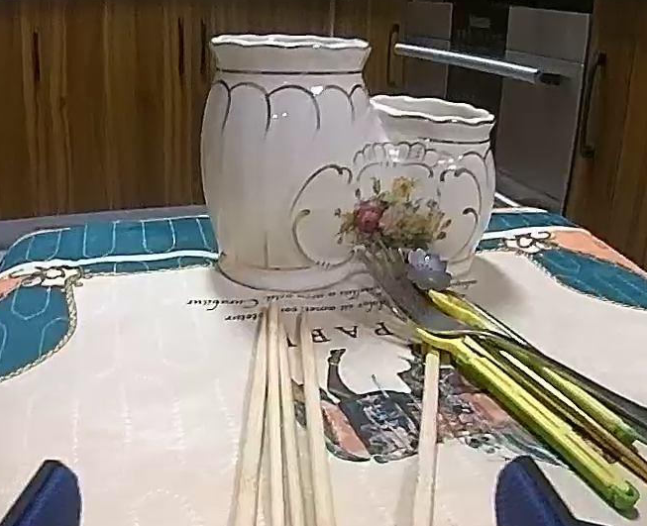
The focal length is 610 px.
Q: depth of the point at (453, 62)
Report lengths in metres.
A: 1.041 metres
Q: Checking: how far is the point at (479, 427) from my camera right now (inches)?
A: 8.9 inches
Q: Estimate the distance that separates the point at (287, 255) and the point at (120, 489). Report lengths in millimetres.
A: 165 millimetres
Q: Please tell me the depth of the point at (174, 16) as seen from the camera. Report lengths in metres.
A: 1.545 metres
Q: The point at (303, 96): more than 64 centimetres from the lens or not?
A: nope
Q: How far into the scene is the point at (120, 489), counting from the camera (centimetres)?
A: 17.9 centimetres
